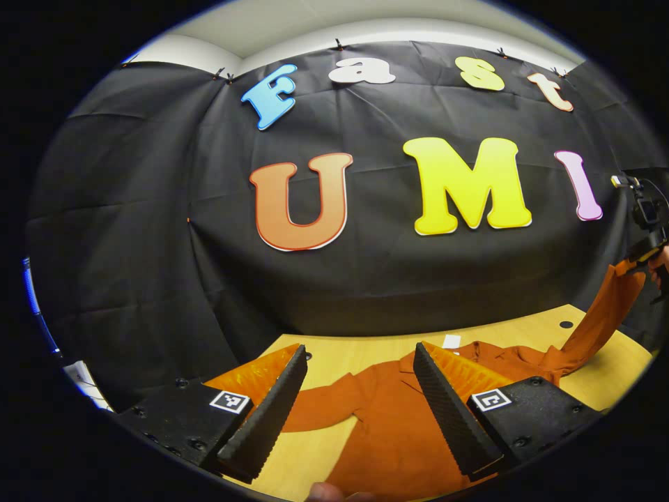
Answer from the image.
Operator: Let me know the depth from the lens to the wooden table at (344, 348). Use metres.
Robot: 0.61
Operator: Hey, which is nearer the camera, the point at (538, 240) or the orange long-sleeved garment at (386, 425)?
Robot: orange long-sleeved garment at (386, 425)
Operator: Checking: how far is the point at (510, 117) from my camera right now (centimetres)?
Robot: 41
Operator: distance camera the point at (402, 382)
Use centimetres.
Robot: 39
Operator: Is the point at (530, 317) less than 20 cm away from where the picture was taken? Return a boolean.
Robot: False
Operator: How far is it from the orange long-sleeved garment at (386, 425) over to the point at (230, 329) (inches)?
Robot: 26
